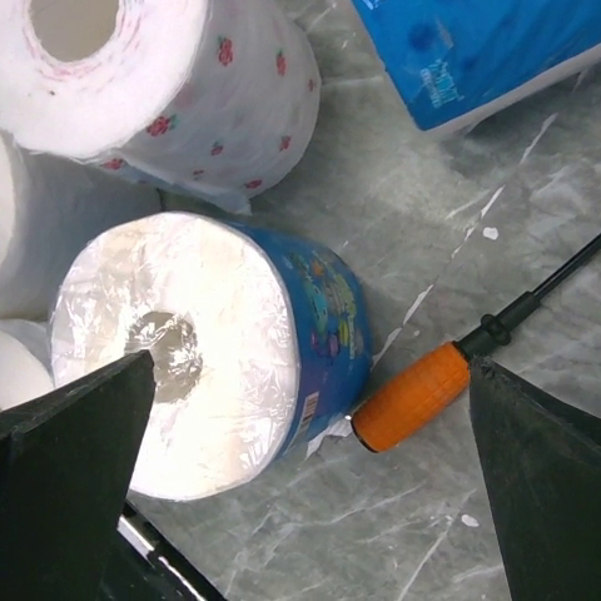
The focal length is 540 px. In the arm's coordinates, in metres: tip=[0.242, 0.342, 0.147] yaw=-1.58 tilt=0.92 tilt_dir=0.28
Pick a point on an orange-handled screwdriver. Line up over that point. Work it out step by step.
Orange-handled screwdriver: pixel (418, 393)
Going straight down, the gripper lands at: (411, 334)
Error right in the picture ≈ 0.008 m
Error up in the picture ≈ -0.025 m
Picture right, in the arm's axes = (cos(yaw), sin(yaw)) = (cos(-1.58), sin(-1.58)) = (-0.009, -1.000)
Picture up, in the arm's axes = (-sin(yaw), cos(yaw)) = (1.000, -0.009)
Move = error right × picture right + error up × picture up = 0.008 × (-0.009, -1.000) + (-0.025) × (1.000, -0.009) = (-0.025, -0.008) m
Goal = tip + move = (0.242, 0.342) + (-0.025, -0.008) = (0.217, 0.334) m
Length of the move = √((-0.025)² + (-0.008)²) = 0.026 m
Lined up before the move (within 0.02 m)? 0.026 ≥ 0.02, so no
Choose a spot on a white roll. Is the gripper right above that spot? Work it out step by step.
White roll: pixel (157, 88)
Going straight down, the gripper lands at: (411, 334)
Error right in the picture ≈ -0.064 m
Error up in the picture ≈ 0.091 m
Picture right, in the arm's axes = (cos(yaw), sin(yaw)) = (cos(-1.58), sin(-1.58)) = (-0.009, -1.000)
Picture up, in the arm's axes = (-sin(yaw), cos(yaw)) = (1.000, -0.009)
Move = error right × picture right + error up × picture up = -0.064 × (-0.009, -1.000) + 0.091 × (1.000, -0.009) = (0.092, 0.063) m
Goal = tip + move = (0.242, 0.342) + (0.092, 0.063) = (0.334, 0.405) m
Length of the move = √(0.092² + 0.063²) = 0.112 m
Lined up (within 0.02 m)? 0.112 ≥ 0.02, so no
